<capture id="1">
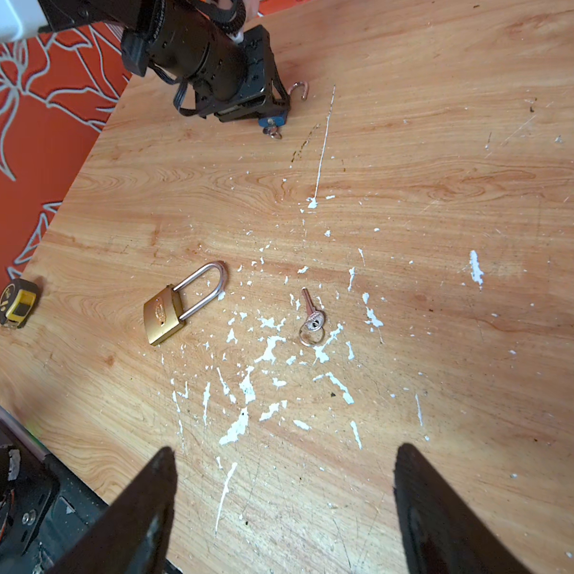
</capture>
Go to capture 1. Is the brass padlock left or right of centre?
left

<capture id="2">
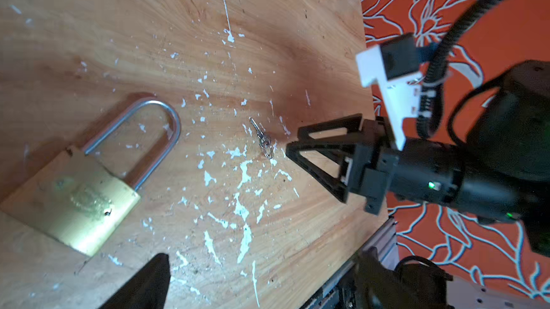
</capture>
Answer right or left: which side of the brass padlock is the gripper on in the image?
right

